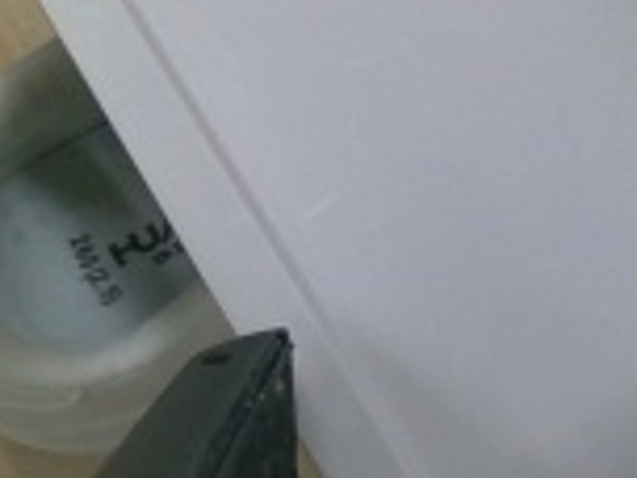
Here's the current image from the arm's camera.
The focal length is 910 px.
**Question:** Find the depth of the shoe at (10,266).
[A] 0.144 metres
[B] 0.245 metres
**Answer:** B

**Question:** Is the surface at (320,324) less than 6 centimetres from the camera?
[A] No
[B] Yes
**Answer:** A

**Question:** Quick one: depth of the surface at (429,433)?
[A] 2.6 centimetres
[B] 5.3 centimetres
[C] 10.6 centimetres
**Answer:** C

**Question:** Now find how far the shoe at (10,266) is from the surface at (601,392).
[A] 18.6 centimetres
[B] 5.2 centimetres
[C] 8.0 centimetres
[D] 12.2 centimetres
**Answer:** A

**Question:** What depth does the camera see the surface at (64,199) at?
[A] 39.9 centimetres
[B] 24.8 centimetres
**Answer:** B

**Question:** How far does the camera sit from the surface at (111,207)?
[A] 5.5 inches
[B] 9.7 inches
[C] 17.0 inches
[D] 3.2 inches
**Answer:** B

